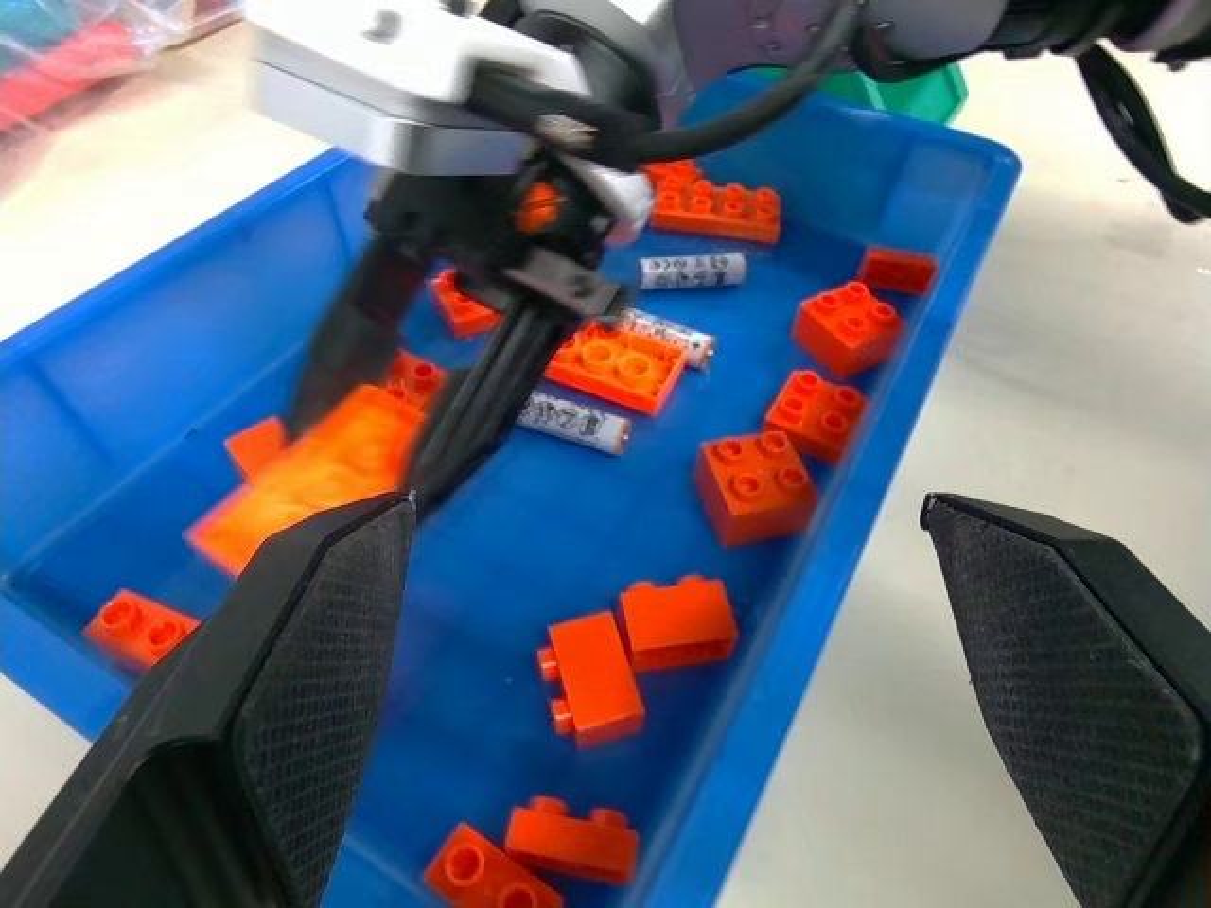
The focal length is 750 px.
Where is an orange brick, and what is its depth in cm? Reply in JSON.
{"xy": [759, 492], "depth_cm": 22.2}
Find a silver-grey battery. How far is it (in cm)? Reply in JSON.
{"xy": [701, 345], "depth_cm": 27.7}
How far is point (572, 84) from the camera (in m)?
0.149
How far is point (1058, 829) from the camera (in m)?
0.073
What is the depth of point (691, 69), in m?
0.203
